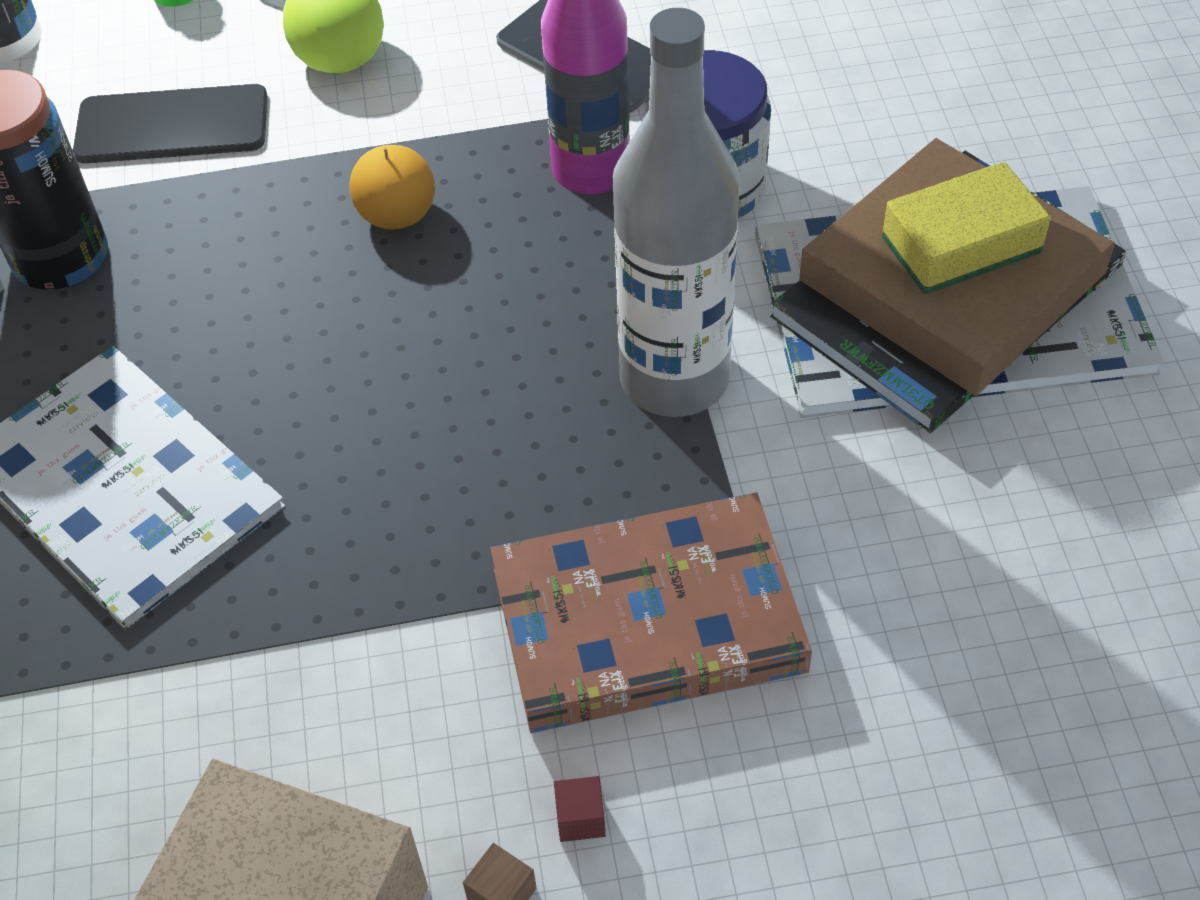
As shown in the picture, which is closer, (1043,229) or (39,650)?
(39,650)

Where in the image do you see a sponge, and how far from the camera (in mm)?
(965, 227), 1099 mm

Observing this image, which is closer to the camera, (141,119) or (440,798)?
(440,798)

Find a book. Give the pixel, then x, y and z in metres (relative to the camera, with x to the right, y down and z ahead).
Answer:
(648,612), at (0.029, 0.098, 1.012)

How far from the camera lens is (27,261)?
1187 millimetres

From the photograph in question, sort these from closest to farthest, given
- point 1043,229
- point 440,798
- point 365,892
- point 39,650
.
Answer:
point 365,892, point 440,798, point 39,650, point 1043,229

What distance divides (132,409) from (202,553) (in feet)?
0.44

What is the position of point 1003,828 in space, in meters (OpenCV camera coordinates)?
(0.229, 0.215, 0.954)

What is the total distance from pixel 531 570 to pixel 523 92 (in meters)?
0.47

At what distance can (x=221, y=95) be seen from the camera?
1326 mm

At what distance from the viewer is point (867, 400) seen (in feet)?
3.69

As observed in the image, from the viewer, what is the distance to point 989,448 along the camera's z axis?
111.0 centimetres

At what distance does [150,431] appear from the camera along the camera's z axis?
1.12 m

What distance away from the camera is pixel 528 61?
1.34 meters

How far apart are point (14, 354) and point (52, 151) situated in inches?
5.93

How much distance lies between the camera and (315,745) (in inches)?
39.29

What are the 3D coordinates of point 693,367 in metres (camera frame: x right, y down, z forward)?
(0.061, -0.054, 1.091)

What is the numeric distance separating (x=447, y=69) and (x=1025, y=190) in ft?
1.59

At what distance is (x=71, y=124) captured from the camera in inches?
52.12
